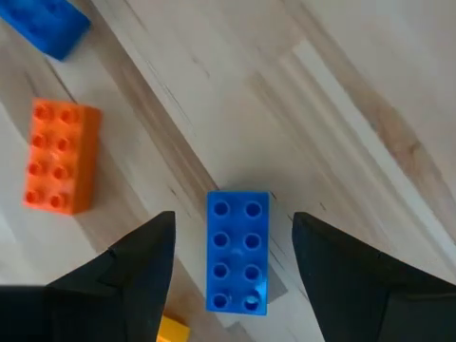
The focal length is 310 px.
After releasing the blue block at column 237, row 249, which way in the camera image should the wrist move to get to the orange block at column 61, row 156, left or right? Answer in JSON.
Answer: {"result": "left"}
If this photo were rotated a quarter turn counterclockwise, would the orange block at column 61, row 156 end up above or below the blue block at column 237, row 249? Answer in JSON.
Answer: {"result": "below"}
